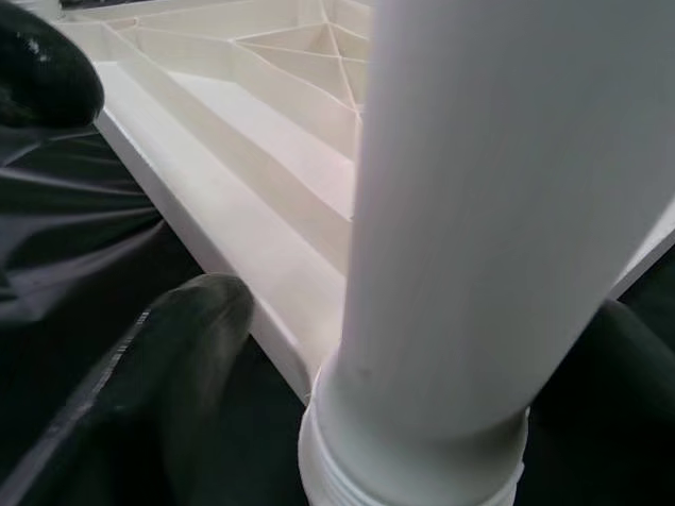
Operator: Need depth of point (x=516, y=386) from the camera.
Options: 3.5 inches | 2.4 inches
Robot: 2.4 inches
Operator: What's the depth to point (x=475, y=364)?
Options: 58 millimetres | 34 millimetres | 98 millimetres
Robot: 58 millimetres
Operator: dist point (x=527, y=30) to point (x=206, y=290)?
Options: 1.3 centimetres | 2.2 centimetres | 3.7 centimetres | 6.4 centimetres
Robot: 6.4 centimetres
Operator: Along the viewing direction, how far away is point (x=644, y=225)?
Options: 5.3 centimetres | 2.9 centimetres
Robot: 5.3 centimetres
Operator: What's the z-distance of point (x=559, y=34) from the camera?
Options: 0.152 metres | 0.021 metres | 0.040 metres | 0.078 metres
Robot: 0.040 metres
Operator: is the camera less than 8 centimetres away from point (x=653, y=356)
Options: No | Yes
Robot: Yes
